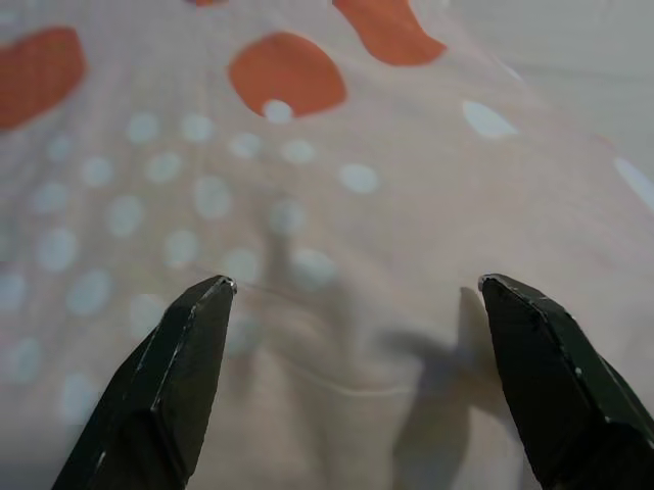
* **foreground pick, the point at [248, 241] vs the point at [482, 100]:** the point at [248, 241]
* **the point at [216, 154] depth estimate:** 14 cm
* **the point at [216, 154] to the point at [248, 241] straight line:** 4 cm
